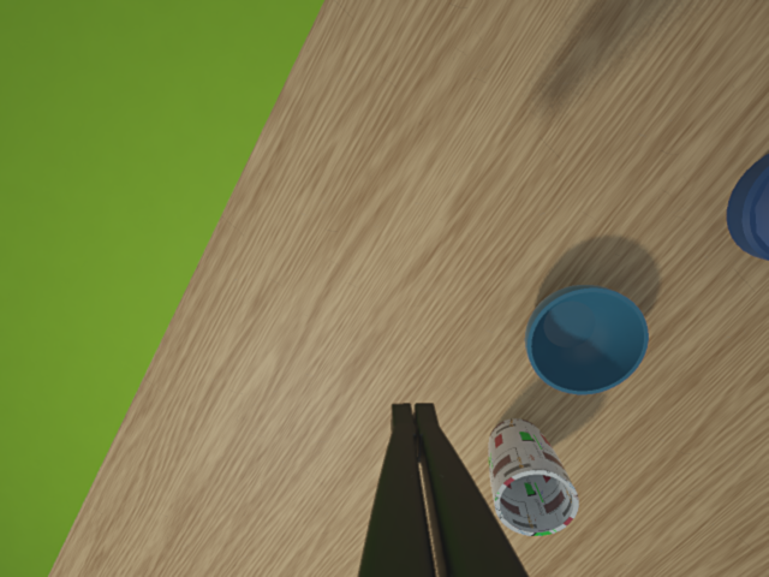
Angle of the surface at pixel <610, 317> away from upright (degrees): 41
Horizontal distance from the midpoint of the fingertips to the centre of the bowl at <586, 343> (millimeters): 136
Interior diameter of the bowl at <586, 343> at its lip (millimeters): 85
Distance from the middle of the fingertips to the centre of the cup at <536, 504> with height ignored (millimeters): 178
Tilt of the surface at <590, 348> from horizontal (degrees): 42
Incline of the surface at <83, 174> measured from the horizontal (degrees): 0
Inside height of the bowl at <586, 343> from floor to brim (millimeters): 40
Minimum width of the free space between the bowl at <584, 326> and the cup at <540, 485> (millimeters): 53
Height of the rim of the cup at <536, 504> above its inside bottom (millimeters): 74
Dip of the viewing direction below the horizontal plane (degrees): 73
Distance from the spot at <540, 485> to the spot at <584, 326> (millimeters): 152
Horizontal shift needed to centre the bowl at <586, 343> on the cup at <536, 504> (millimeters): 130
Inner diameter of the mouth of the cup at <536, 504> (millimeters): 58
